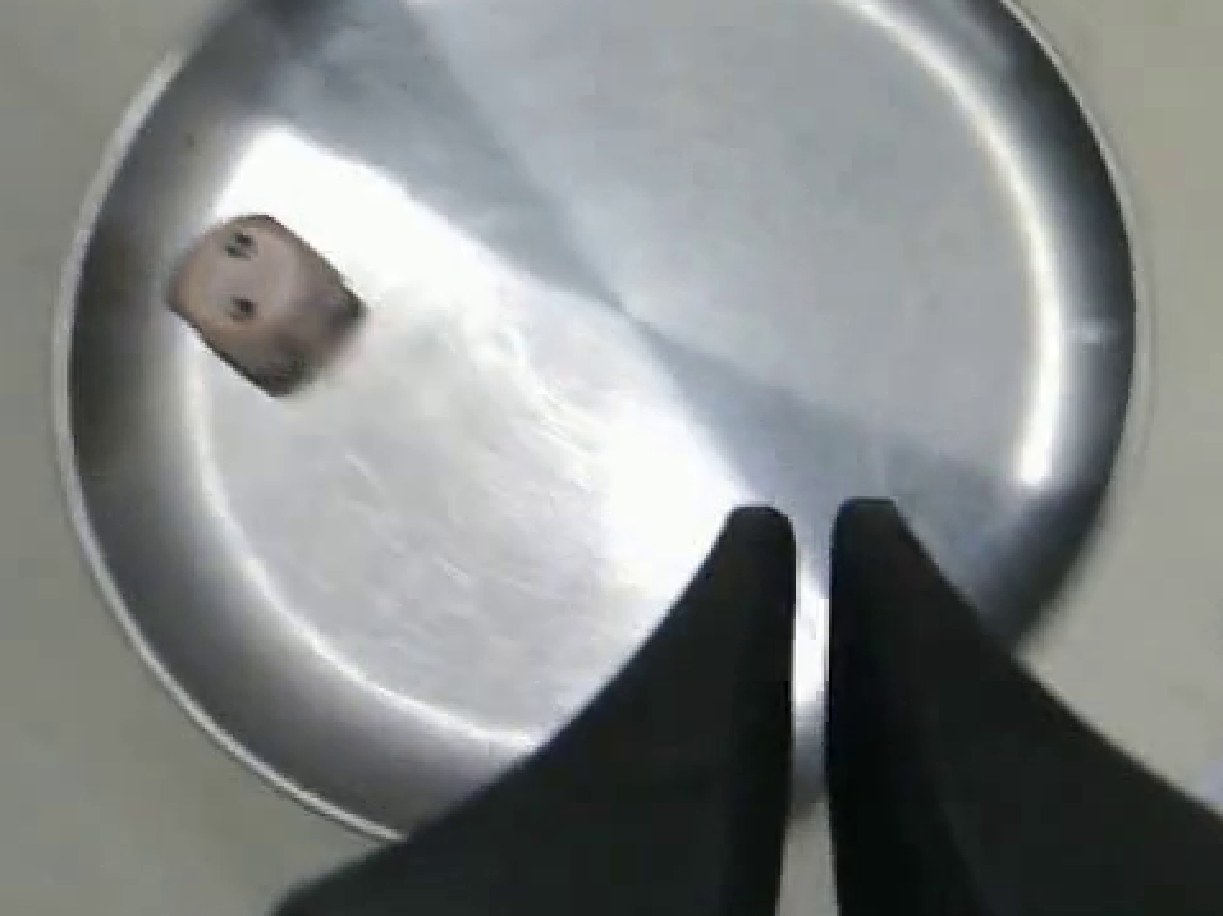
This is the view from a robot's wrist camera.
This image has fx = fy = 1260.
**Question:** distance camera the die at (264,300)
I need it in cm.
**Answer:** 28.7 centimetres

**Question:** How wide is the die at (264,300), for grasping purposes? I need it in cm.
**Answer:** 4.2 centimetres

